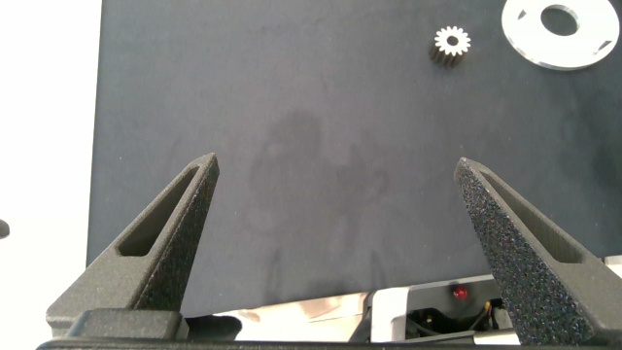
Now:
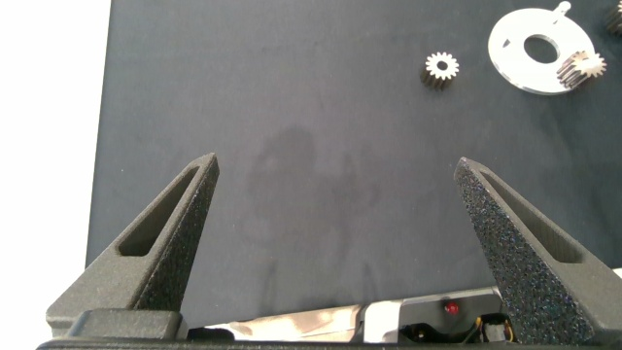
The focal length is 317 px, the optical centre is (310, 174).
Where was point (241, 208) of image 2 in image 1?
[243, 195]
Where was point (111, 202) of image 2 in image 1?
[110, 191]
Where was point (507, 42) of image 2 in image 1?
[523, 13]
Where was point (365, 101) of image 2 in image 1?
[371, 81]
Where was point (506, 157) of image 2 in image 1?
[521, 136]
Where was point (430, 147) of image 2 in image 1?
[439, 128]
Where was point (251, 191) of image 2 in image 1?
[253, 177]
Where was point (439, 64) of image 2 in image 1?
[449, 39]
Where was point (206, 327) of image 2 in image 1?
[213, 314]
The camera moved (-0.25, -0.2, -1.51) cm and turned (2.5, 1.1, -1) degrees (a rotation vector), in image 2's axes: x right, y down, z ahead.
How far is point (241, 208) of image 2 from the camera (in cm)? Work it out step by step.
Match in image 1: (243, 195)
Lens distortion: small
Without the rotation = (243, 195) rotated by (-2.5, -1.1, 1) degrees = (236, 208)
Disparity in x = 236 - 241 = -5 px, too small to triangulate
Depth by eye ≈ 37.7 cm
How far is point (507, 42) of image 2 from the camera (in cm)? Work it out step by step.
Match in image 1: (523, 13)
Lens distortion: small
Without the rotation = (523, 13) rotated by (-2.5, -1.1, 1) degrees = (513, 35)
Disparity in y = 35 - 42 = -7 px, too small to triangulate
Depth by eye ≈ 44.6 cm
